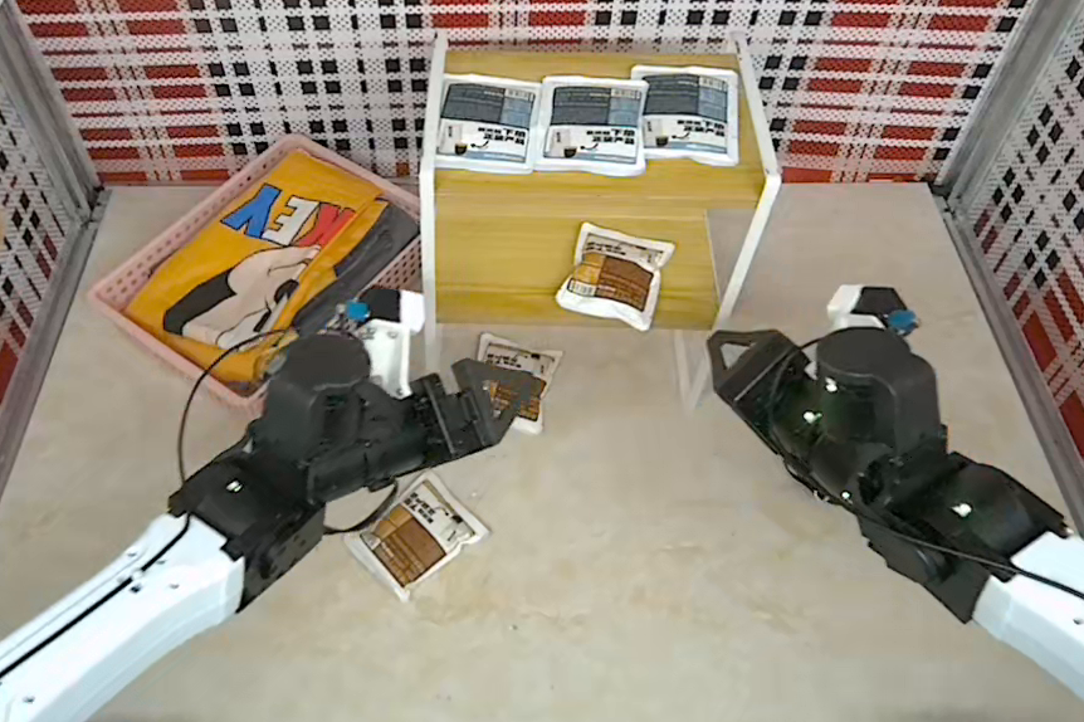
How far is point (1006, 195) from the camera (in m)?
1.181
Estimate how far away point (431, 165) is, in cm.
75.8
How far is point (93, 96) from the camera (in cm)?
117.6
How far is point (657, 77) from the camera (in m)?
0.845
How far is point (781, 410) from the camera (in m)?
0.672
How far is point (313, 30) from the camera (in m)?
1.109
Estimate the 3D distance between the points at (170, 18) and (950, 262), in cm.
100.0
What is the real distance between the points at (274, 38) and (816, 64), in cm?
67.3
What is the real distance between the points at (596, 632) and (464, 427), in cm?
31.8
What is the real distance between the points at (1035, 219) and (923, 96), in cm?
20.3
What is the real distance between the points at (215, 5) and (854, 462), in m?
0.851
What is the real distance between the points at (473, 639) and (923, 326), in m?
0.487
